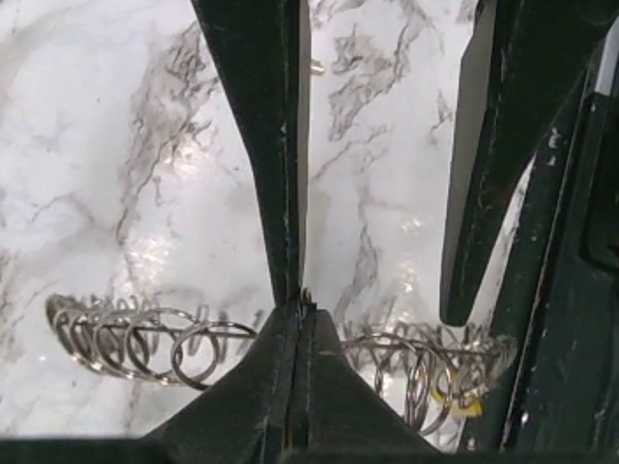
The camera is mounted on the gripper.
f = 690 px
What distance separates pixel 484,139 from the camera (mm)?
Its depth is about 126 mm.
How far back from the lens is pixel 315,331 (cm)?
Maybe 12.9 cm.
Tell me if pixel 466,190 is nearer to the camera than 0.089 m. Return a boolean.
false
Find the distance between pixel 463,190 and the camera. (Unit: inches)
Depth: 5.5 in.
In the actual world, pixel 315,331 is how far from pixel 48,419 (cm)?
My estimate is 23.1 cm.
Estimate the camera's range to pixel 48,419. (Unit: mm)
I'd say 315 mm.
